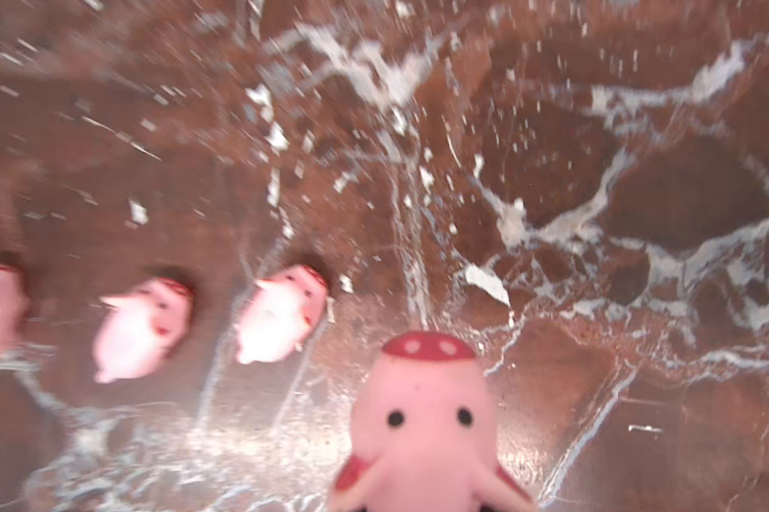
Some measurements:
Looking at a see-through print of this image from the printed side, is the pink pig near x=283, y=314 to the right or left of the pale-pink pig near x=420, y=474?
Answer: left
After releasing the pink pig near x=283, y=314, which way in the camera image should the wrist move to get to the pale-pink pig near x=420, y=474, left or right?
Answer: right
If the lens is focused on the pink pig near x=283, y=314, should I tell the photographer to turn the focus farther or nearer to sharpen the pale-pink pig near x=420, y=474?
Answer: nearer
